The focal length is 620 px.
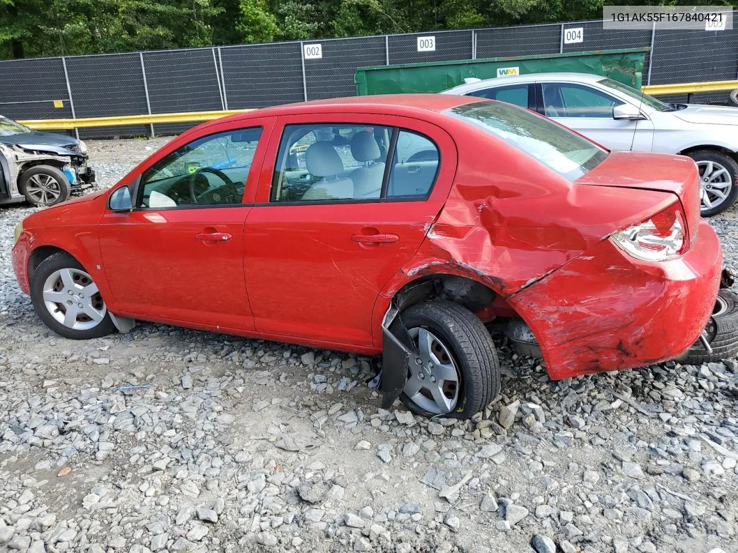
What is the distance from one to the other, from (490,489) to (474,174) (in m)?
1.51

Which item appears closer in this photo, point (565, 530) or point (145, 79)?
point (565, 530)

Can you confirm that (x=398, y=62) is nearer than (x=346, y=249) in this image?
No

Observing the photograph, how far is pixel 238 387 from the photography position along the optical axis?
394 cm

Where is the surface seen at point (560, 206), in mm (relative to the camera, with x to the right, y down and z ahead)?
(891, -326, 2863)

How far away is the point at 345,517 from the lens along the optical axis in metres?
2.74

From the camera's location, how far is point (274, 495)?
293 centimetres

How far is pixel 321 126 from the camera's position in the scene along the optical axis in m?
3.59

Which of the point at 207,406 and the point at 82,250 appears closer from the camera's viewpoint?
the point at 207,406

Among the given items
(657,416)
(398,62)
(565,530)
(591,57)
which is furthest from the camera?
(398,62)

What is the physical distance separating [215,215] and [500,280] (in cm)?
184

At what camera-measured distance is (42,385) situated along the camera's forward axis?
412cm

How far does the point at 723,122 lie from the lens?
693cm

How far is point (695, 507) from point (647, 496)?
0.19m

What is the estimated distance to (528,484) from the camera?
2854 mm

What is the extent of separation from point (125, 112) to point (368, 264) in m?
17.8

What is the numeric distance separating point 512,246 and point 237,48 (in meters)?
17.0

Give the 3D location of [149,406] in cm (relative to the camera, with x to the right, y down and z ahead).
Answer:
(-134, 79, 377)

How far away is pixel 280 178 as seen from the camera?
3648mm

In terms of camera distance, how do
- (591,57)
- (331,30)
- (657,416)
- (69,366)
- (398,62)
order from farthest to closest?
(331,30)
(398,62)
(591,57)
(69,366)
(657,416)

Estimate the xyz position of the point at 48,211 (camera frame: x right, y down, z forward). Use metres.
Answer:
(-2.50, -0.51, 4.80)

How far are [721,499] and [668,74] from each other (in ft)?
55.6

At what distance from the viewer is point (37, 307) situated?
4.82m
